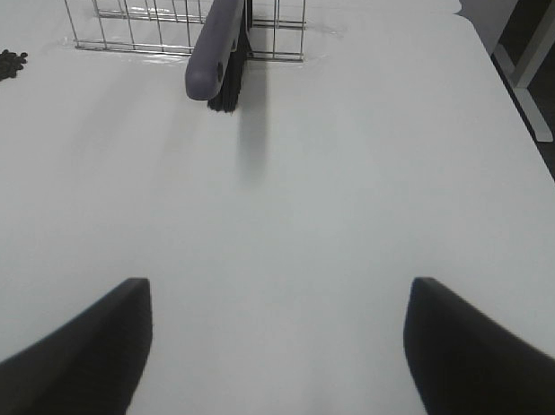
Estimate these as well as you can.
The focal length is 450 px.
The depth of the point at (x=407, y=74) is 581mm.
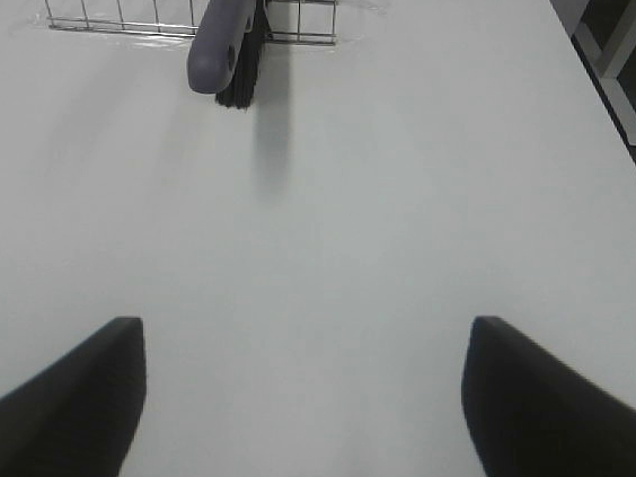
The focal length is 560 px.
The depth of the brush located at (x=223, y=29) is 371mm.
